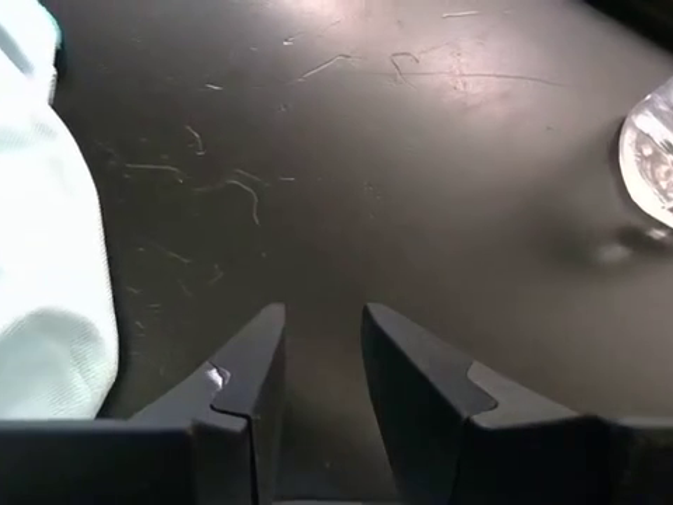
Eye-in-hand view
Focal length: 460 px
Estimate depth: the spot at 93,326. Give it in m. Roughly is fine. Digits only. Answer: 0.16
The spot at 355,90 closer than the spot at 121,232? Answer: No.
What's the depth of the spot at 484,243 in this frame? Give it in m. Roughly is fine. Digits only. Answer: 0.22
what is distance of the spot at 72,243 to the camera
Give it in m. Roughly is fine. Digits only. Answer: 0.16
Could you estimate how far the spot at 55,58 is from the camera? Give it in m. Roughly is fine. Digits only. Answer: 0.21
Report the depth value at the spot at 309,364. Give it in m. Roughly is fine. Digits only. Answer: 0.18
